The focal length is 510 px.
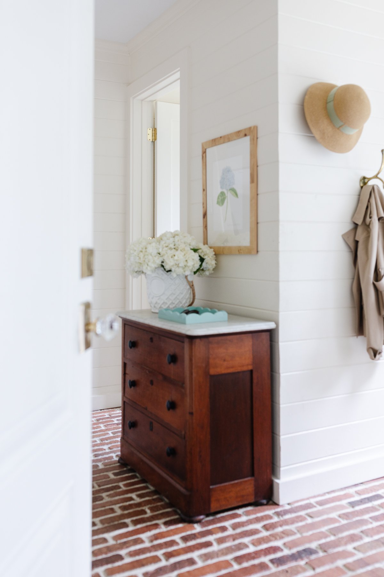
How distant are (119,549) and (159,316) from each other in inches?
42.5

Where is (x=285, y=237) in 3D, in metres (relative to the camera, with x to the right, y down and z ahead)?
(0.44, -0.24, 2.40)

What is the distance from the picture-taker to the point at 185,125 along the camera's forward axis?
3121 millimetres

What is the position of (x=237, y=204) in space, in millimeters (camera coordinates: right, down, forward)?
(238, -441, 2664)

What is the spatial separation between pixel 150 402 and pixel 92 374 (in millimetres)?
1363

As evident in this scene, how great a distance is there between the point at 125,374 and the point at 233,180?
1.25 meters

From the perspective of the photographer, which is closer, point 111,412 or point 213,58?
point 213,58

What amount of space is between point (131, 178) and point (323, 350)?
2172 mm

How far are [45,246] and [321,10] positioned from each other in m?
2.29

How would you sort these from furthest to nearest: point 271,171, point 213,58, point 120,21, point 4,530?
point 120,21
point 213,58
point 271,171
point 4,530

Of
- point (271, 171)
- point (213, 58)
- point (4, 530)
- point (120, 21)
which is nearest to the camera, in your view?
point (4, 530)

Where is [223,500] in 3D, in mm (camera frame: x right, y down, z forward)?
(143, 951, 2283)

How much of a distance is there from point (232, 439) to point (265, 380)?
1.02 ft

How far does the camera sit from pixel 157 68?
353 cm

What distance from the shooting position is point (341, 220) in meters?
2.57

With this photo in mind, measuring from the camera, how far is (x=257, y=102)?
2498 mm

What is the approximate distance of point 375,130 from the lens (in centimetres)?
268

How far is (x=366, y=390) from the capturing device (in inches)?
105

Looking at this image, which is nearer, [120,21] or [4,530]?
[4,530]

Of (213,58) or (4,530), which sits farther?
(213,58)

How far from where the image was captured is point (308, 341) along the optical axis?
8.12 ft

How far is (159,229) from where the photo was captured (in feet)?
13.2

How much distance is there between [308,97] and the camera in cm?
238
